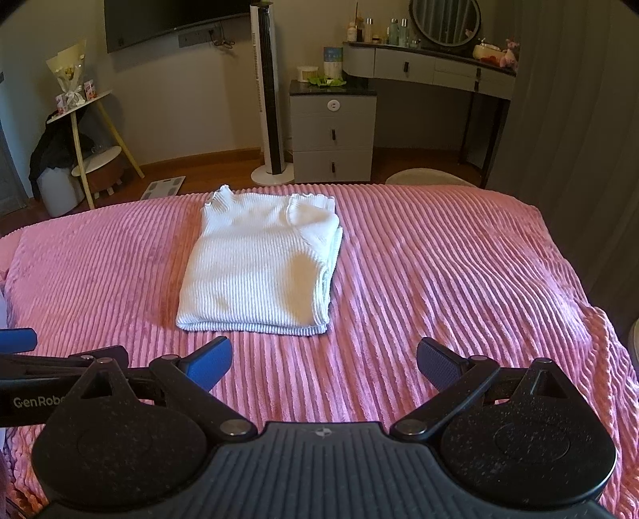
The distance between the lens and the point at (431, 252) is 455 mm.
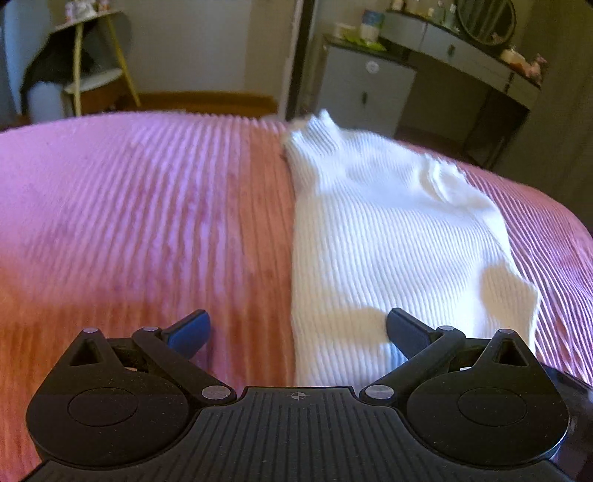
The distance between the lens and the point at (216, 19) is 1095 mm.
